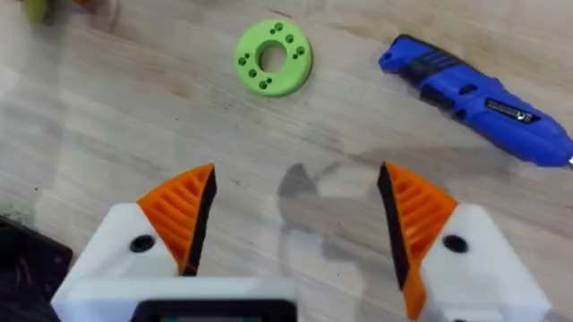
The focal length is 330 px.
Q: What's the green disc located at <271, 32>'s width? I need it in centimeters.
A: About 9.0 cm.
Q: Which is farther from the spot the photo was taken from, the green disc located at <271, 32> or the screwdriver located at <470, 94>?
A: That's the green disc.
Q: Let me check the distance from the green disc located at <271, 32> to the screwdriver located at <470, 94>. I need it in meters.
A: The distance is about 0.221 m.
